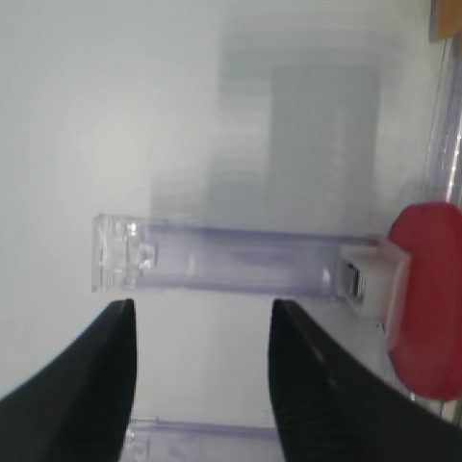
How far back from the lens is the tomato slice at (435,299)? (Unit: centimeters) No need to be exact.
Looks like 18 cm.
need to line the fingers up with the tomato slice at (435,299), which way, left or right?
My answer: right.
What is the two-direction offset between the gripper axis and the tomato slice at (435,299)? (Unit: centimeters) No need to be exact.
It's 9 cm to the right and 3 cm down.
